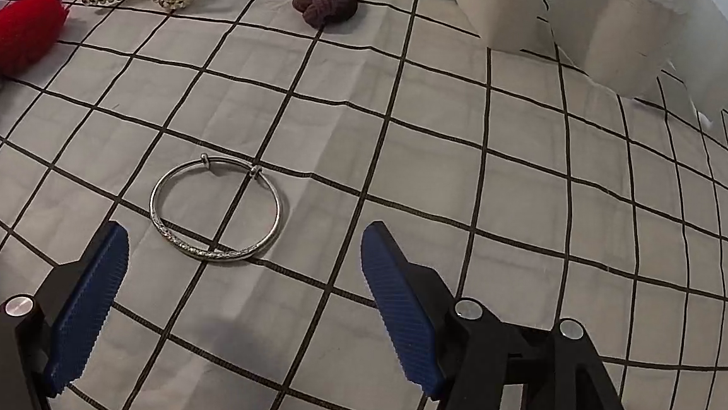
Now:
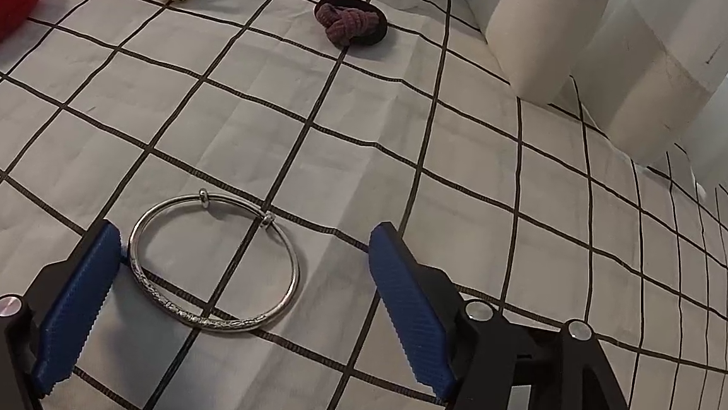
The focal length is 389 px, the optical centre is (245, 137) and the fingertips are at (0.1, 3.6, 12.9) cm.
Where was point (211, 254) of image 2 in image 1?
[214, 202]
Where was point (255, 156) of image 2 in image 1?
[246, 124]
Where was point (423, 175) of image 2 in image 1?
[391, 124]
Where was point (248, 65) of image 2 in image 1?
[239, 53]
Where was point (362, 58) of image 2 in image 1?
[336, 33]
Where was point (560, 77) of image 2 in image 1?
[526, 23]
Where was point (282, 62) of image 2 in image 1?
[267, 47]
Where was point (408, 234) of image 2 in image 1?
[378, 173]
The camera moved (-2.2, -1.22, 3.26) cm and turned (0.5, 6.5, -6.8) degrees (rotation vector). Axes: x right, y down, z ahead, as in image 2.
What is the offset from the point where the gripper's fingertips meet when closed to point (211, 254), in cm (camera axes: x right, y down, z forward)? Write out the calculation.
In image 1: (214, 202)
Lens distortion: small
Without the rotation = (214, 202) rotated by (-0.5, -6.5, 6.8) degrees = (161, 200)
Disparity in y = 200 - 254 = -54 px
Pixels from centre = 200 - 137 = 63 px
Depth = (focal length * move down - pixels from centre * move ahead) / disparity = (389 * (-1.22) - 63 * 3.26) / (-54) = (-474.58 - 205.38) / (-54) = -679.96 / (-54) = 12.6 cm
Right of the camera = (x - centre x) * depth / focal length = (211 - 245) * 12.6 / 389 = -1.1 cm
Down from the camera = (y - centre y) * depth / focal length = (254 - 137) * 12.6 / 389 = 3.8 cm
Offset = (right, down, depth) - fingertips = (-1.1, 3.8, 12.6) - (0.1, 3.6, 12.9) = (-1.2, 0.2, -0.3) cm
Between the fingers? yes
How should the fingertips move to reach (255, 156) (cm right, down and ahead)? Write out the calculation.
In image 1: (246, 124)
Lens distortion: small
Without the rotation = (246, 124) rotated by (-0.5, -6.5, 6.8) degrees = (203, 125)
Disparity in x = 203 - 255 = -52 px
Pixels from centre = 203 - 245 = -42 px
Depth = (focal length * move right - pixels from centre * move ahead) / disparity = (389 * (-2.2) - (-42) * 3.26) / (-52) = (-855.8 - (-136.92)) / (-52) = -718.88 / (-52) = 13.8 cm
Right of the camera = (x - centre x) * depth / focal length = (255 - 245) * 13.8 / 389 = 0.4 cm
Down from the camera = (y - centre y) * depth / focal length = (156 - 137) * 13.8 / 389 = 0.7 cm
Offset = (right, down, depth) - fingertips = (0.4, 0.7, 13.8) - (0.1, 3.6, 12.9) = (0.3, -2.9, 0.9) cm
Between the fingers? no
